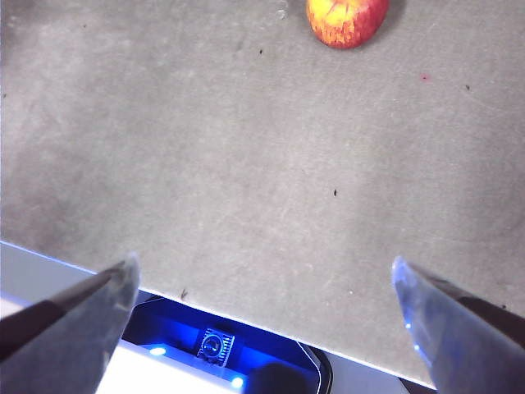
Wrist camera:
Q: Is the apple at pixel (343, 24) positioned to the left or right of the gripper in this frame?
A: Right.
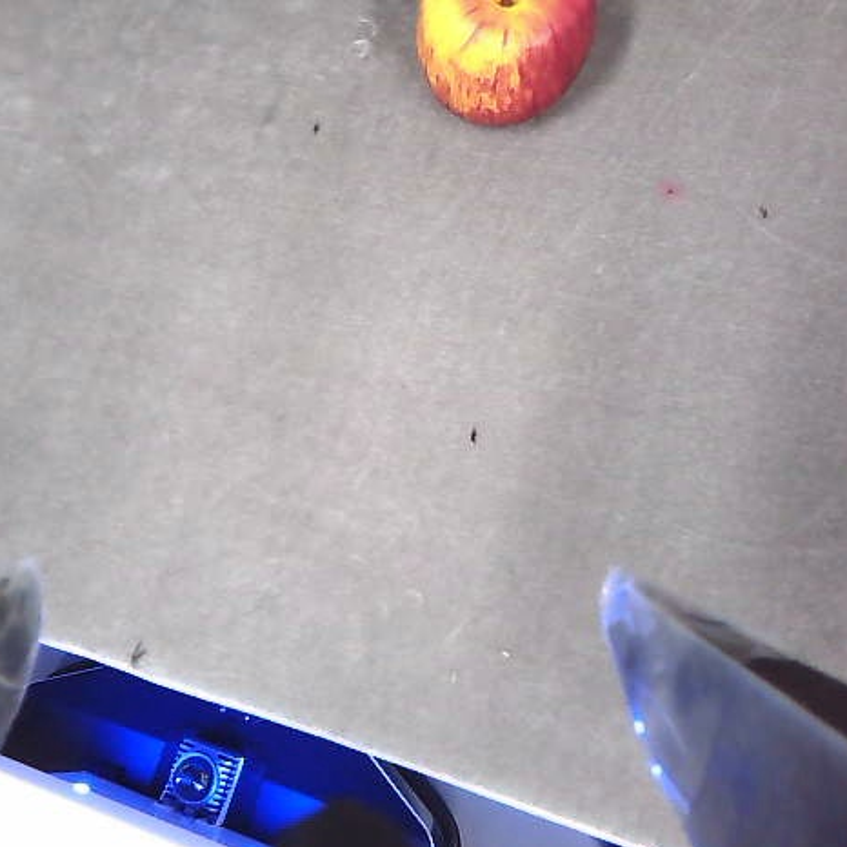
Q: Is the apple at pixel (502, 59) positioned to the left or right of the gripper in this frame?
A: Right.
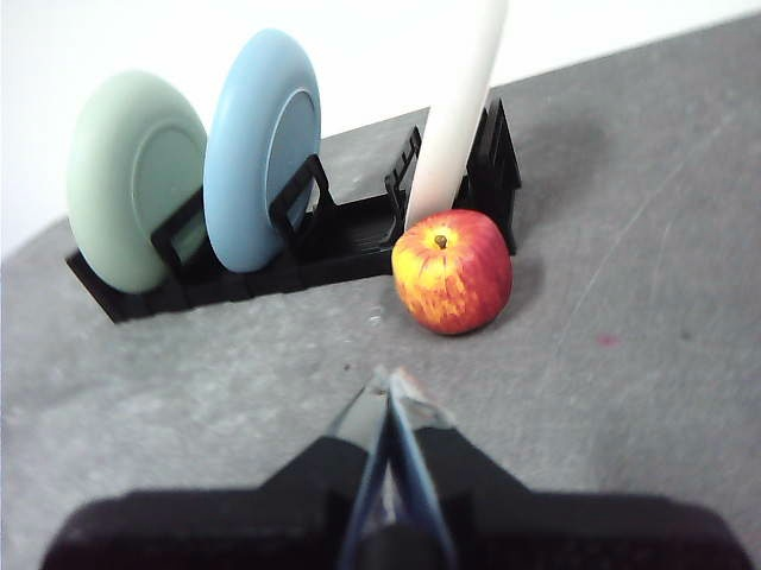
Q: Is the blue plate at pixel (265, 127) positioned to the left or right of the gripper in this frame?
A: Left.
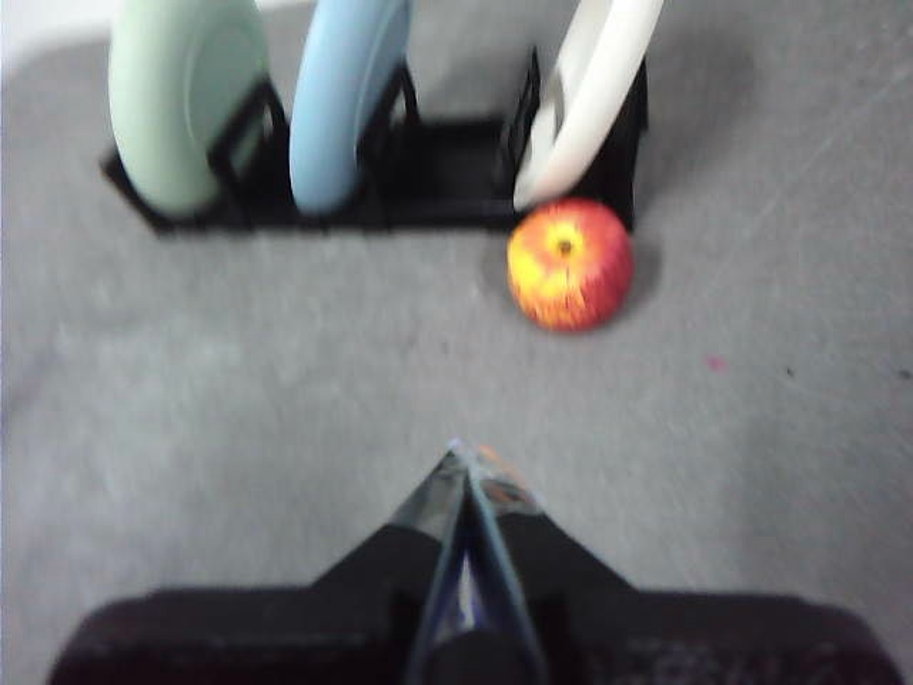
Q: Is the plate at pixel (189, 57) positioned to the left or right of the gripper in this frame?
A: Left.
